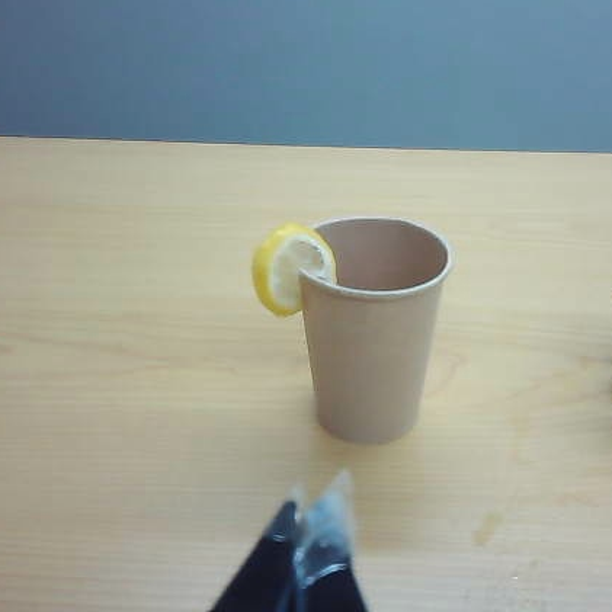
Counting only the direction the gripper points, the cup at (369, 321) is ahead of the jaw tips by 7 in.
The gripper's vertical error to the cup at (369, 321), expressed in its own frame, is 3 in down.
